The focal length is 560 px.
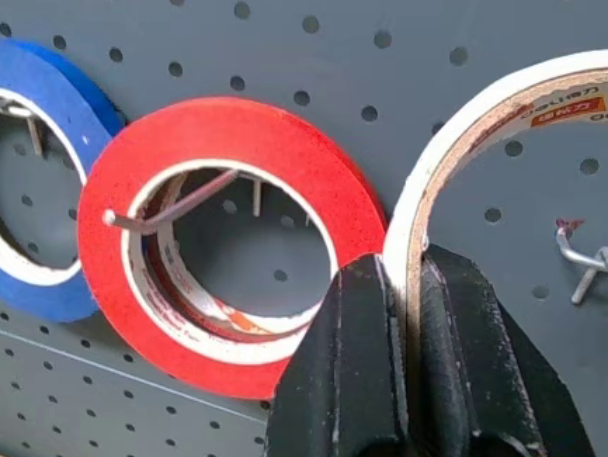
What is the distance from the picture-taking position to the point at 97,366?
32.0cm

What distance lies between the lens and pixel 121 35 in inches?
8.65

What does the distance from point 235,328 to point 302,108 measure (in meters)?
0.097

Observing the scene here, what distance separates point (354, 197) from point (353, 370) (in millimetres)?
129

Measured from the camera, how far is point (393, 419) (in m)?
0.059

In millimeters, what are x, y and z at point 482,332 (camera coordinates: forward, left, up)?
(69, -23, -13)

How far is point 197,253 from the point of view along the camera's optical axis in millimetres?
238

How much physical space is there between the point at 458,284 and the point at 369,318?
1.4cm

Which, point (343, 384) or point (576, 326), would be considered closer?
point (343, 384)

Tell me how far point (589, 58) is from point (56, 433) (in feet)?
1.240

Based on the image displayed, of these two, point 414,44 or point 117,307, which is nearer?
point 414,44

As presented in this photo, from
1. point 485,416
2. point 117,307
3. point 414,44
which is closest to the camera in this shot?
point 485,416

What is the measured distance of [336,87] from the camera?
202mm

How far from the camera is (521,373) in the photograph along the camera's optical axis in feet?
0.215

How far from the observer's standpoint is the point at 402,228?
0.279 feet

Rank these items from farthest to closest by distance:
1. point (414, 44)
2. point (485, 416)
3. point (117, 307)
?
point (117, 307) > point (414, 44) > point (485, 416)

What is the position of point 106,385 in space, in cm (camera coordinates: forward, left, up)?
(32.6, 11.4, -9.1)

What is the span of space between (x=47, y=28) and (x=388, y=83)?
0.140 meters

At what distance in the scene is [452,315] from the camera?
0.071 meters

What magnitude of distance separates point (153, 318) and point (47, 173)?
0.269 ft

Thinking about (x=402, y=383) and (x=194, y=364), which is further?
(x=194, y=364)

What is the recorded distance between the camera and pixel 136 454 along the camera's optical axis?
0.345 m

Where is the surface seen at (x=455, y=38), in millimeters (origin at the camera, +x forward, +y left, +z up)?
(183, -51, 64)
